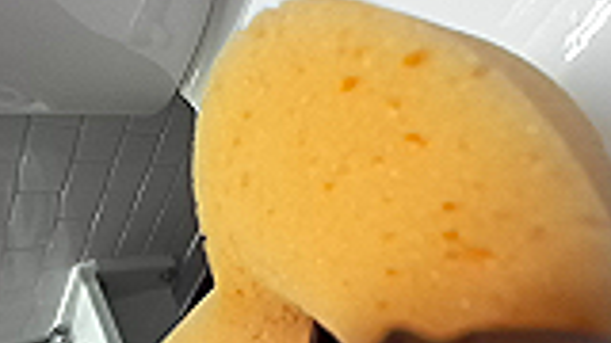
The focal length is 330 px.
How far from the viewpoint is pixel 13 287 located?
28.79 inches

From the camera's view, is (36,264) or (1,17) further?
(36,264)

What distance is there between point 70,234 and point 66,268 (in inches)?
4.55

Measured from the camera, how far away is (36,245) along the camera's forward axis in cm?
70.7

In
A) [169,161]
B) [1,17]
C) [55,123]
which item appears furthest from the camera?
[169,161]

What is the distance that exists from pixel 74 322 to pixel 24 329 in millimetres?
132

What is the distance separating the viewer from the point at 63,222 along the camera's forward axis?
28.23 inches

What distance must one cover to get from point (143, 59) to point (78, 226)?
0.51 m

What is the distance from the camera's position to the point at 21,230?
0.67 m

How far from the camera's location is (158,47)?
0.45 metres

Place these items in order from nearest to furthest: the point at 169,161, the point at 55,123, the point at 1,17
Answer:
1. the point at 1,17
2. the point at 55,123
3. the point at 169,161

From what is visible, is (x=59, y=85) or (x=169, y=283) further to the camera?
(x=169, y=283)

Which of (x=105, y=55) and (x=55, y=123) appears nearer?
(x=105, y=55)

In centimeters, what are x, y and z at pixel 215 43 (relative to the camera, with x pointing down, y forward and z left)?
(-17.5, 45.2, 12.3)

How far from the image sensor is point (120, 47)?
16.61 inches

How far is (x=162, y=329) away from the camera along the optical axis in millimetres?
923

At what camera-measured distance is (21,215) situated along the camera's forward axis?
0.65 meters

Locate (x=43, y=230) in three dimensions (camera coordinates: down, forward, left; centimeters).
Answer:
(12.9, 69.8, 56.9)

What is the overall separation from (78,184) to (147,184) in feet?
0.49

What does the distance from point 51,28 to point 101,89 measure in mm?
89

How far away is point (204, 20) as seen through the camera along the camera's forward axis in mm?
454

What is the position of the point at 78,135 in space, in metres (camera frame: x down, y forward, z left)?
(-0.070, 0.624, 0.438)

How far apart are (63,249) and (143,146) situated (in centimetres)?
32.0
